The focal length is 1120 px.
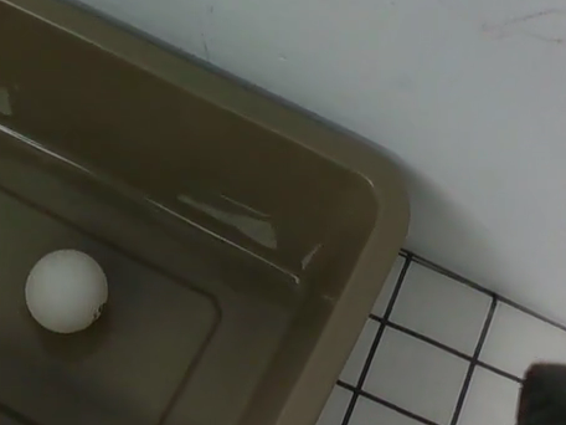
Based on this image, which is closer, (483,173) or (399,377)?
(483,173)

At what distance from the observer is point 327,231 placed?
56.6 centimetres

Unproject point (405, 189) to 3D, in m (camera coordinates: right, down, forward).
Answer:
(0.057, -0.011, 0.528)

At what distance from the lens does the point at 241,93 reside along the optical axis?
1.767ft

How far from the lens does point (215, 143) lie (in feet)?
1.830

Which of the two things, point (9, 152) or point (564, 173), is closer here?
point (564, 173)

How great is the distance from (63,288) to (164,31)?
0.444 ft

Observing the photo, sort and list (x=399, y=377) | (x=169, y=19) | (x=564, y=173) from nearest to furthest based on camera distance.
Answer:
(x=564, y=173)
(x=169, y=19)
(x=399, y=377)

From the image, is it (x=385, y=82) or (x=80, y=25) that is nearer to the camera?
(x=385, y=82)

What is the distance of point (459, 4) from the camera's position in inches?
17.23

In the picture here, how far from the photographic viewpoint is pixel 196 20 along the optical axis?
52.7 cm

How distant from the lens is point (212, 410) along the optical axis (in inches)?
22.13

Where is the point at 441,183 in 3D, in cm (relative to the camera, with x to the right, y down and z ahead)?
(7.6, -1.4, 54.6)

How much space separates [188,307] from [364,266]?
119mm

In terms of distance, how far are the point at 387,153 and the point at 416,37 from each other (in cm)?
9.0

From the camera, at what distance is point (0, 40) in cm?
57.2

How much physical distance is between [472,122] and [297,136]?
0.083m

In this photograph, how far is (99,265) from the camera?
56.3 cm

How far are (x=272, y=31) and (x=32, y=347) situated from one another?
0.202 metres

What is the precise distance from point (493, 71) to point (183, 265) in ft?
0.694

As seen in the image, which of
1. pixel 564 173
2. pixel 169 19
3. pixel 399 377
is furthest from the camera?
pixel 399 377

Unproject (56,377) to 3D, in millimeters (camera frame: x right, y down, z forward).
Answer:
(-113, 82, 560)

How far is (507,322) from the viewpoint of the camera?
0.604 metres
